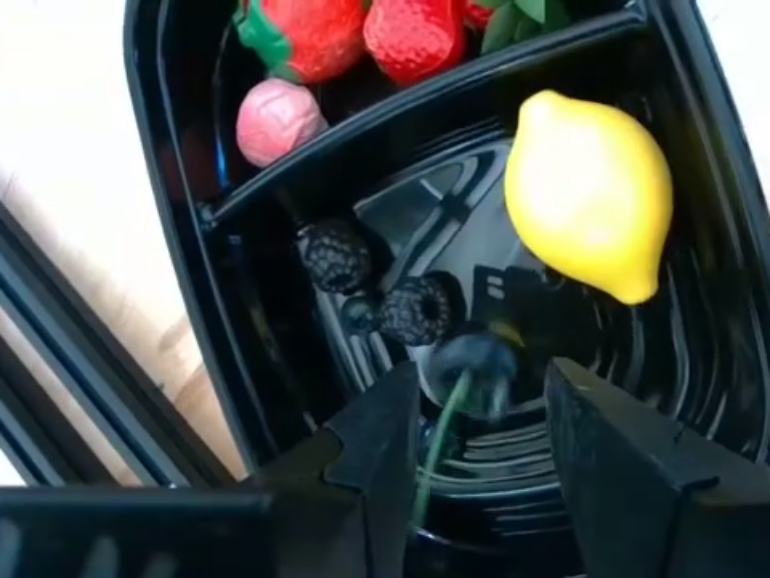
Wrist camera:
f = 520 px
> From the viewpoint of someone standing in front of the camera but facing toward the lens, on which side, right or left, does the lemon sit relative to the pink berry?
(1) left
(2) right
(1) left
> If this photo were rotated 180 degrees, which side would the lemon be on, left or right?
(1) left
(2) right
(1) left
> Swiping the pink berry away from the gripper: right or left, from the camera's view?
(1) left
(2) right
(1) left
